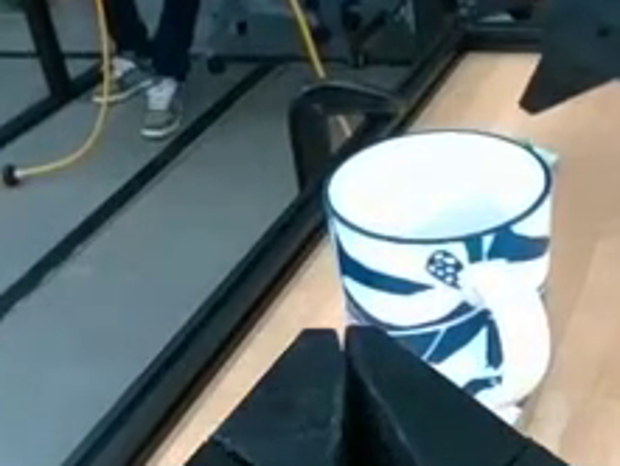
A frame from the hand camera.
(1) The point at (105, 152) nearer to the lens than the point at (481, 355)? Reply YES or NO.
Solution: NO
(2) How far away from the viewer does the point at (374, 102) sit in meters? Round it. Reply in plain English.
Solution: I'd estimate 0.6m.
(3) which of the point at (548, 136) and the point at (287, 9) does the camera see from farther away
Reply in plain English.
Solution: The point at (287, 9) is more distant.
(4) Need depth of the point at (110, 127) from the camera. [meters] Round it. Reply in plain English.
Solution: Around 2.9m.
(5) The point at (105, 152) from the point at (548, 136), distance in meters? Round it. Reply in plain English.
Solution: 2.3m or so.
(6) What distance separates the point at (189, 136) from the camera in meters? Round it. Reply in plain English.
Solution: Its depth is about 2.7m.
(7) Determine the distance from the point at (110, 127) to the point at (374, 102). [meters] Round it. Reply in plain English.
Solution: I'd say 2.4m.
